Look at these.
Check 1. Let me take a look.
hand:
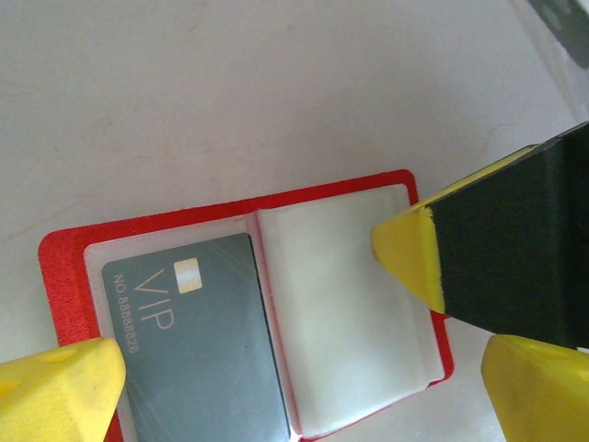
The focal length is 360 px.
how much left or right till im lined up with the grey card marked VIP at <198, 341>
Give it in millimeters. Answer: 36 to the left
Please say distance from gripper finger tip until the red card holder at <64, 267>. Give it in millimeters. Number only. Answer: 83
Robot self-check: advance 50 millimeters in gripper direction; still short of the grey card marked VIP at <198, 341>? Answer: no
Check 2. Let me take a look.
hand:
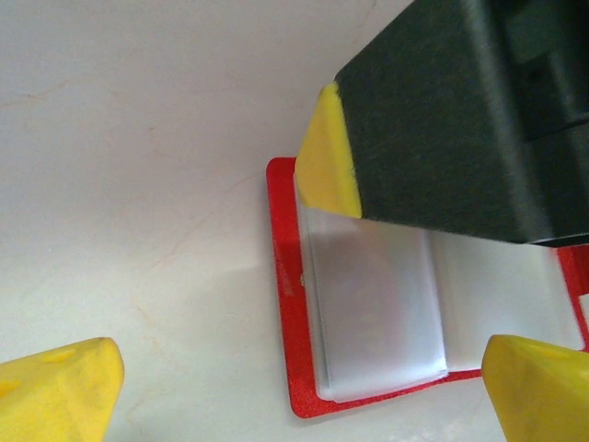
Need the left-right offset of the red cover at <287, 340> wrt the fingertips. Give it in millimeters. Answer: 5 to the left
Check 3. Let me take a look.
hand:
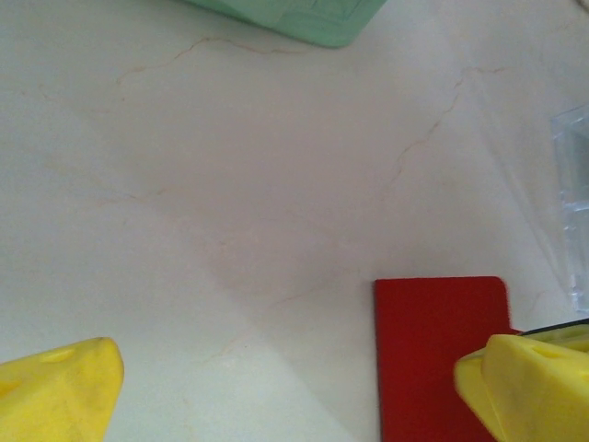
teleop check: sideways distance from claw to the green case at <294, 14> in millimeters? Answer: 3 to the left
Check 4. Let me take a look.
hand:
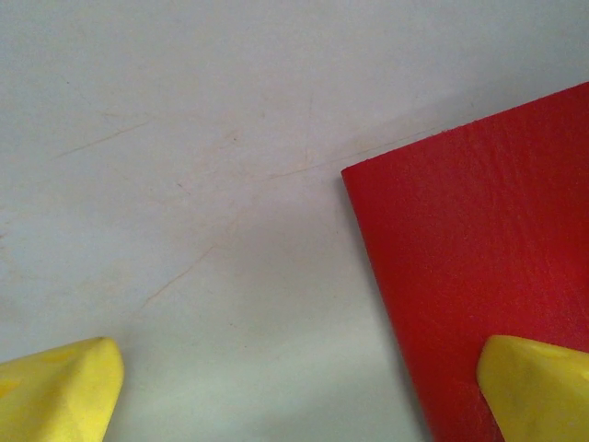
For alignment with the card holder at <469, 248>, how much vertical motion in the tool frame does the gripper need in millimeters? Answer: 24 up
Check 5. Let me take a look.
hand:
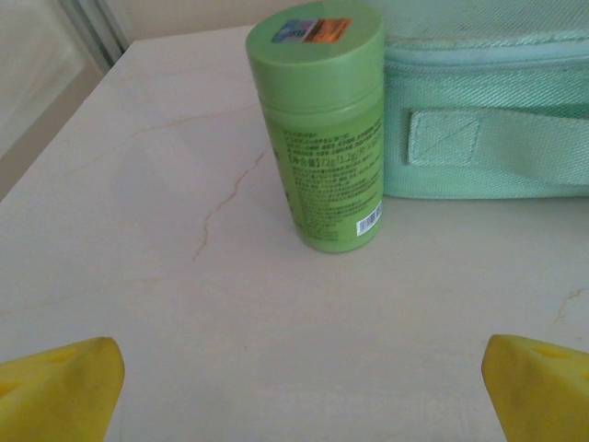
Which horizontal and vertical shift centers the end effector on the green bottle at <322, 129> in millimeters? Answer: 8 to the right / 45 up
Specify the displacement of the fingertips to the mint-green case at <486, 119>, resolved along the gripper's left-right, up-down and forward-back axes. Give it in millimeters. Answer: 80 to the right / 44 up / 88 forward
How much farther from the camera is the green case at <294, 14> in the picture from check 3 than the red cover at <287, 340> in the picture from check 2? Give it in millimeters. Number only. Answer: 68
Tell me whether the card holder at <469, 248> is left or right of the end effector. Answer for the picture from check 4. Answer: right
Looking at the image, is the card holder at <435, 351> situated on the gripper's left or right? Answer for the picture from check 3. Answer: right
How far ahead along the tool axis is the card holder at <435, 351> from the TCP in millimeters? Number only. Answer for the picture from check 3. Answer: 94
